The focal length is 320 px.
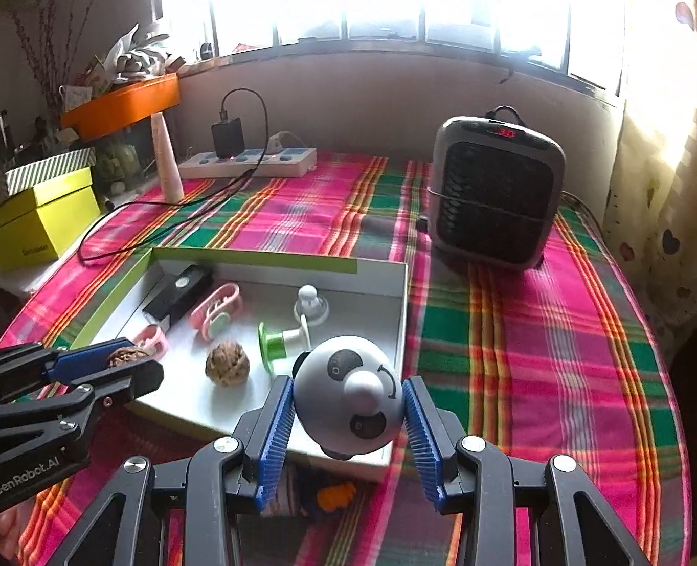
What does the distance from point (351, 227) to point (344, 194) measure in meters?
0.089

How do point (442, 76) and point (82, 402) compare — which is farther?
point (442, 76)

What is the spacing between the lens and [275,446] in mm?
81

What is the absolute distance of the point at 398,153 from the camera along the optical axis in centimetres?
54.6

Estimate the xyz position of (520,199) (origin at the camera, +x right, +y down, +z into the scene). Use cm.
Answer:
(14.0, -7.1, 22.4)

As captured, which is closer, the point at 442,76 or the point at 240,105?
the point at 442,76

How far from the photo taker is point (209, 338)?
0.214m

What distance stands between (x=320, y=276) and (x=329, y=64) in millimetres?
460

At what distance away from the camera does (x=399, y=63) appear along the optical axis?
451mm

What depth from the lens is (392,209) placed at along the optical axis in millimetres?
368

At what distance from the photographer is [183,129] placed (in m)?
0.587

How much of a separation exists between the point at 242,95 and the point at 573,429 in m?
0.711

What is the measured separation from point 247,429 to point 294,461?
0.223ft

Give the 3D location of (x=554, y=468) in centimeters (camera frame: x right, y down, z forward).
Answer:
(5.4, 4.7, 5.8)

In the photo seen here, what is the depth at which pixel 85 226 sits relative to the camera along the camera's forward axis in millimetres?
401

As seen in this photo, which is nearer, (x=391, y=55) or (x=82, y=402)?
(x=82, y=402)

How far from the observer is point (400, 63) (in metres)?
0.450

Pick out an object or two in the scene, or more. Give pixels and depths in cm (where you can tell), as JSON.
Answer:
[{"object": "white panda-face ball", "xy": [348, 397], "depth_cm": 10.1}, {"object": "plaid cloth", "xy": [527, 351], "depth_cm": 20.6}, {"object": "grey fan heater", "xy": [496, 193], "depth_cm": 23.1}, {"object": "yellow box", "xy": [36, 218]}]
